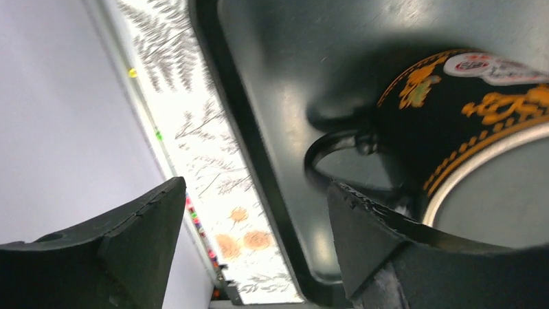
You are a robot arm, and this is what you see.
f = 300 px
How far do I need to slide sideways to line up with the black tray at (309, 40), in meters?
0.04 meters right

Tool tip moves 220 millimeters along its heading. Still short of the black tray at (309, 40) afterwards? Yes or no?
no

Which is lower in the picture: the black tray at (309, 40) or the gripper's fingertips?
the gripper's fingertips

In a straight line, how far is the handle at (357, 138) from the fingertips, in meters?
0.09 meters

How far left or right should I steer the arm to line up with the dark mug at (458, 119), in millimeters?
91 millimeters right

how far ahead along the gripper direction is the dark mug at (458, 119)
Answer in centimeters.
1 centimeter

